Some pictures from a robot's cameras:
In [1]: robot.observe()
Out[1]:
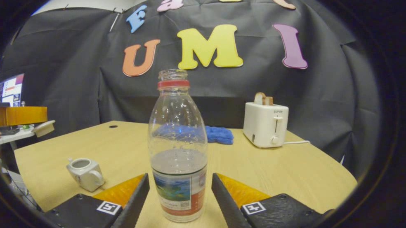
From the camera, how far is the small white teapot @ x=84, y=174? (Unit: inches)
I'd say 5.1 inches.
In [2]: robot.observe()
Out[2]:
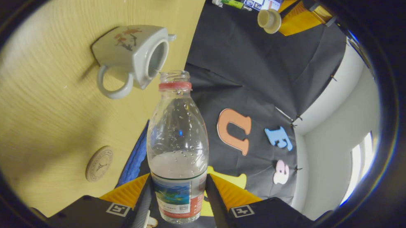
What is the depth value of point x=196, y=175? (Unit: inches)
I'd say 4.1 inches.
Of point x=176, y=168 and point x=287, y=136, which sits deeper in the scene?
Point x=287, y=136 is further away.
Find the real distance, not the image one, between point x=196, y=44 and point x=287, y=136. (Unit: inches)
51.9 inches or so.
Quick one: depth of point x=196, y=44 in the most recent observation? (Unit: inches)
About 35.3 inches.
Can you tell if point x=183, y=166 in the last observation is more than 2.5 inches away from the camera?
yes
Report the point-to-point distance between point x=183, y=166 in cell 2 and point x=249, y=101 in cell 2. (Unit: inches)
It comes to 44.4 inches.
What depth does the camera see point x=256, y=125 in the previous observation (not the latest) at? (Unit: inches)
17.1 inches.
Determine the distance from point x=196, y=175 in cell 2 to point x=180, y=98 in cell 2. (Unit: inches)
Roughly 3.0 inches in a straight line.
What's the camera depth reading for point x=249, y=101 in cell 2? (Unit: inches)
I'd say 44.3 inches.
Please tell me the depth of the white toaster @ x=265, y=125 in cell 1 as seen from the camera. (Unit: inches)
Estimated at 15.7 inches.
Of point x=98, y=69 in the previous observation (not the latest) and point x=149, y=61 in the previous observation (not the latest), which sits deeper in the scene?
Point x=98, y=69 in the previous observation (not the latest) is farther.
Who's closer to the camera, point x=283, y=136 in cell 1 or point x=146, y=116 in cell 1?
Point x=283, y=136 in cell 1 is the nearer one.
